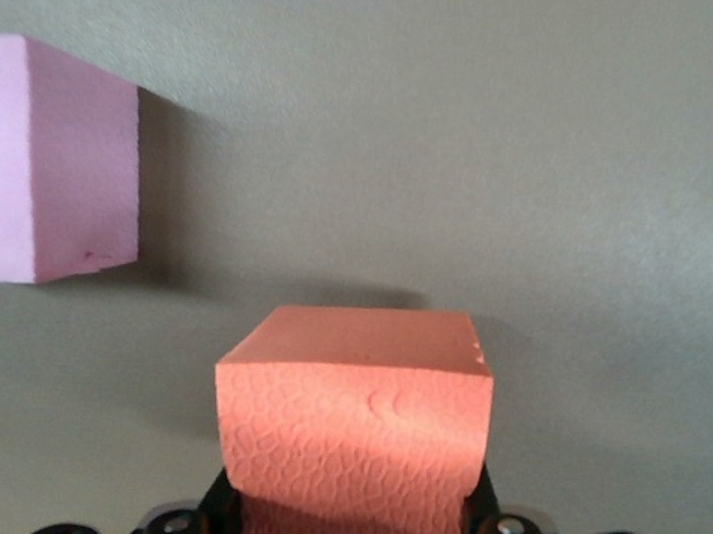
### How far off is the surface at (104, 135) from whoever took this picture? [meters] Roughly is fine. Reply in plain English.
The surface at (104, 135) sits about 0.18 m away.

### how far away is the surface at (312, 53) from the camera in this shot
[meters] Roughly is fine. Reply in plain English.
0.20 m from the camera.

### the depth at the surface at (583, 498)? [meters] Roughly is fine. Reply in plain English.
0.21 m, roughly.

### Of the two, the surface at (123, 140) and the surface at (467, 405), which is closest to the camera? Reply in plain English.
Closer: the surface at (467, 405)

